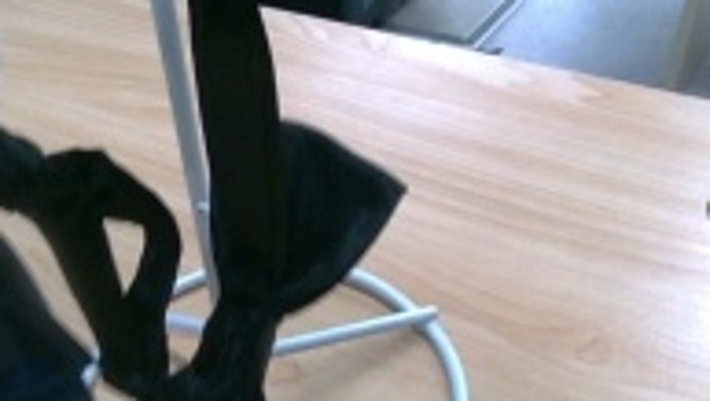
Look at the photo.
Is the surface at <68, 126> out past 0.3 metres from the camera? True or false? true
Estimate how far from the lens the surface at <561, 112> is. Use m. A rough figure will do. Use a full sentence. In camera coordinates, the surface at <561, 112> has a depth of 0.41 metres.
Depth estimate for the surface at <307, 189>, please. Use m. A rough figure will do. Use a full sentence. The range from the camera to the surface at <307, 189> is 0.17 metres.
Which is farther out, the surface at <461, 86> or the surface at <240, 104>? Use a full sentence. For the surface at <461, 86> versus the surface at <240, 104>, the deeper object is the surface at <461, 86>.
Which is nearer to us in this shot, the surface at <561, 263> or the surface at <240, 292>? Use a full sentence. Of the surface at <561, 263> and the surface at <240, 292>, nearest the camera position is the surface at <240, 292>.
